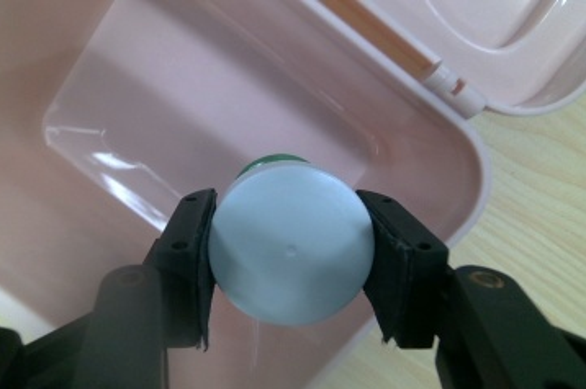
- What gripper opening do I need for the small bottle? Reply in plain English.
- It measures about 4.0 cm.
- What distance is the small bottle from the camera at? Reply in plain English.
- 8.5 cm.
